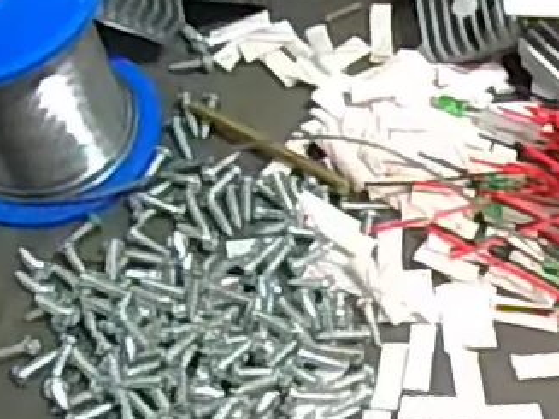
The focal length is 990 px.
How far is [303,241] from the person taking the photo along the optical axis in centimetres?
28.3

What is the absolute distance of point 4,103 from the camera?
0.281 m

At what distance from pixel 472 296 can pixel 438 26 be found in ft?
0.297

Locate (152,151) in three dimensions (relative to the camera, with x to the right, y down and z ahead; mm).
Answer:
(-37, -17, 309)

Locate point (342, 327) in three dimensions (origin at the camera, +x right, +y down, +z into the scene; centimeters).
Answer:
(1.7, 3.2, 26.6)

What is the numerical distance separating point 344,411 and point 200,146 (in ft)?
0.321

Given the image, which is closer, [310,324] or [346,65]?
[310,324]

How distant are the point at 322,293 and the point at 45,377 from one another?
7.6cm

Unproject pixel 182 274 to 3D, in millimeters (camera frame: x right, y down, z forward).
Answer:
(-26, 18, 280)

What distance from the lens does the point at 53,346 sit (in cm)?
27.7

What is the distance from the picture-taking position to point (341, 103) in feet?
1.007

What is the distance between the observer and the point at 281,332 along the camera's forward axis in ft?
0.868

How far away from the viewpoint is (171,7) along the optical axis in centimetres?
32.5

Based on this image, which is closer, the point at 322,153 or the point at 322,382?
the point at 322,382

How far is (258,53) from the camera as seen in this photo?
32.6 centimetres

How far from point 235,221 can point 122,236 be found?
32 mm

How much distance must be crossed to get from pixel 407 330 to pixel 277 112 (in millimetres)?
82

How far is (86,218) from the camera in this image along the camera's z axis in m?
0.296

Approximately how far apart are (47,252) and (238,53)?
88 mm

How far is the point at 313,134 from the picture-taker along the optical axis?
0.302m
